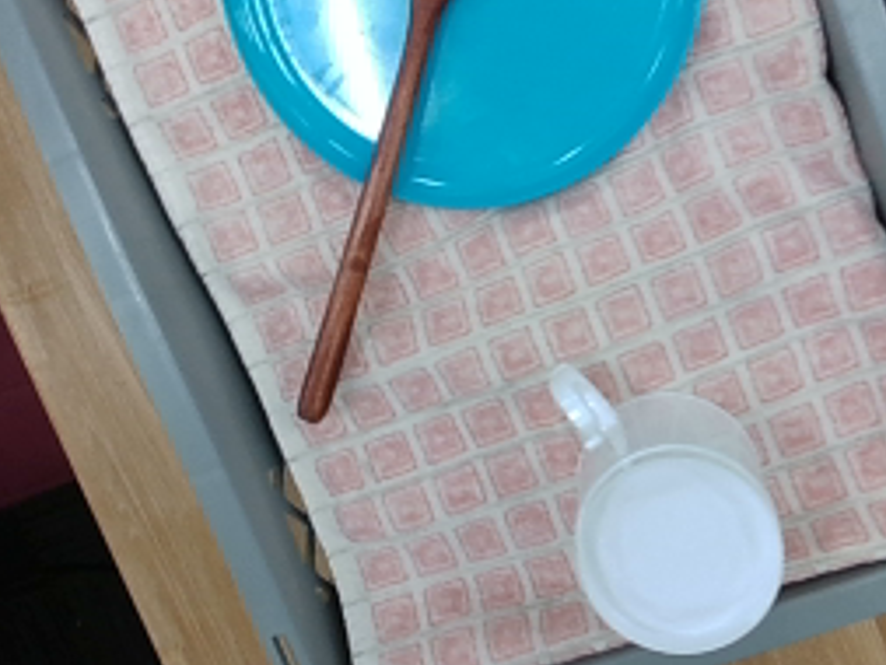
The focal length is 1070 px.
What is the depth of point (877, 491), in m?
0.40
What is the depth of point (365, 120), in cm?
40.0
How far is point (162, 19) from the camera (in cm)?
40.9
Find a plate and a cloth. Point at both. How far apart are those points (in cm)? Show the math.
Plate: at (565, 43), depth ≈ 38.9 cm
Cloth: at (719, 267), depth ≈ 39.9 cm
Difference in the image plane ≈ 9.9 cm
Depth difference = 39.9 - 38.9 = 1.0 cm
Straight-line distance = √(difference in the image plane² + depth difference²) = √(9.9² + 1.0²) = 10.0 cm
